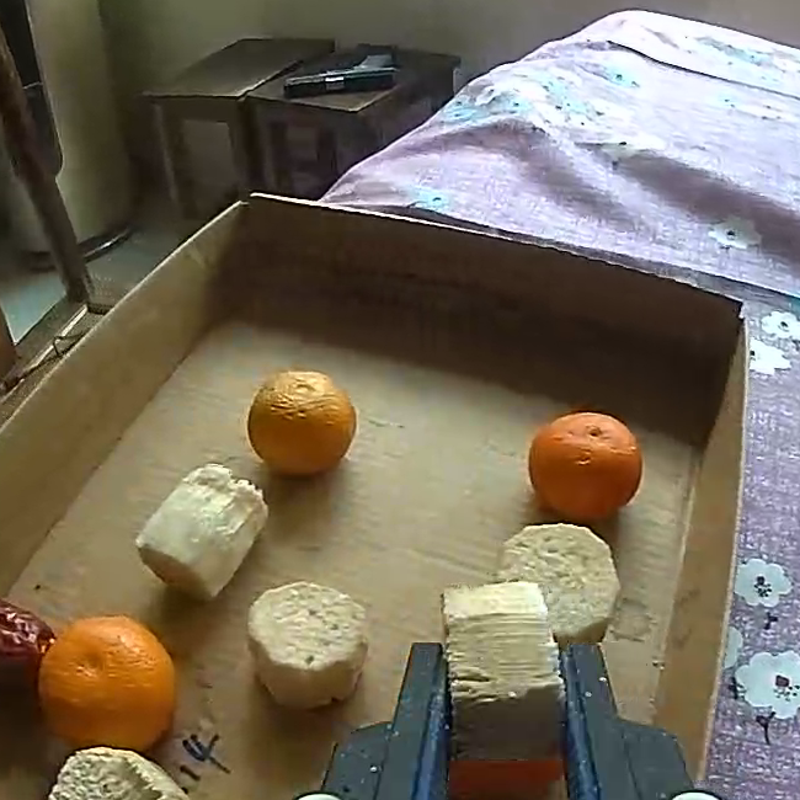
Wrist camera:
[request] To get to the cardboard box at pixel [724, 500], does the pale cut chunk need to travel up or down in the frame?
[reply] up
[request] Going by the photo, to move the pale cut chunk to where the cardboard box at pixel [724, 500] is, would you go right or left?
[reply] right
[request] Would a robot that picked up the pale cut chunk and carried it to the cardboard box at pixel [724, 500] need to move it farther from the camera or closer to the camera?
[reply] farther
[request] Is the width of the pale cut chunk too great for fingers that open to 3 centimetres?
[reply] Nope
